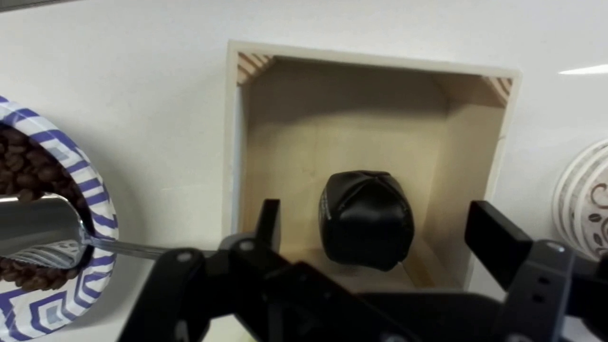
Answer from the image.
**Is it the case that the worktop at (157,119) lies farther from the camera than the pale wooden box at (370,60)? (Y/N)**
Y

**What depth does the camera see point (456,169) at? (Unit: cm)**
20.5

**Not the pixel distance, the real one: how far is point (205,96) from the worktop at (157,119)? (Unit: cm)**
3.3

